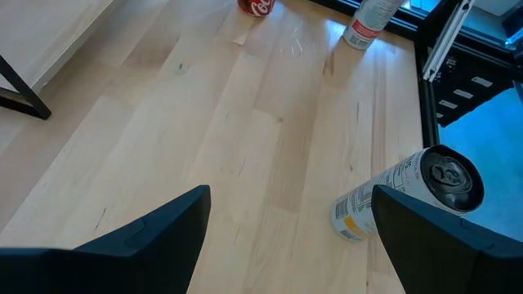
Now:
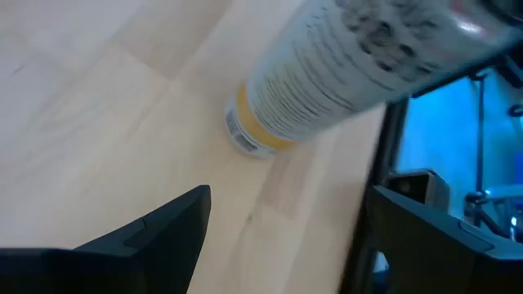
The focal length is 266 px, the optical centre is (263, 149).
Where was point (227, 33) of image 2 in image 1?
[316, 171]
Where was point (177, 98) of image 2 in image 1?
[307, 223]
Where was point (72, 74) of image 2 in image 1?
[258, 230]
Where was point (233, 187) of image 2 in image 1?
[353, 267]
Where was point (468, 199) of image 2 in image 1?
out of view
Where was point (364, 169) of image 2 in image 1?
hidden
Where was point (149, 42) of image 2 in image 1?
[282, 196]
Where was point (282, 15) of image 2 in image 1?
[340, 142]
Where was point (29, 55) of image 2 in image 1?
[238, 227]
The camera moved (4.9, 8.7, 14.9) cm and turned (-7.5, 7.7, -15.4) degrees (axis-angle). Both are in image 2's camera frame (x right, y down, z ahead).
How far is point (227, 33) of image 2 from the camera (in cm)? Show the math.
Match in image 1: (316, 171)
Lens distortion: small
With the camera's turn undone = (316, 171) rotated by (7.5, -7.7, 15.4) degrees = (277, 145)
Disparity in y = 145 - 33 = 112 px
Pixels from centre = 145 - 149 = -4 px
Depth = (focal length × move down - pixels from centre × move ahead) / disparity = (266 × 8.7 - (-4) × 14.9) / 112 = (2314.2 - (-59.6)) / 112 = 2373.8 / 112 = 21.2 cm
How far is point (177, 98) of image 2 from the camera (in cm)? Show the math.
Match in image 1: (307, 223)
Lens distortion: small
With the camera's turn undone = (307, 223) rotated by (7.5, -7.7, 15.4) degrees = (255, 190)
Disparity in y = 190 - 98 = 92 px
Pixels from centre = 190 - 149 = 41 px
Depth = (focal length × move down - pixels from centre × move ahead) / disparity = (266 × 8.7 - 41 × 14.9) / 92 = (2314.2 - 610.9) / 92 = 1703.3 / 92 = 18.5 cm
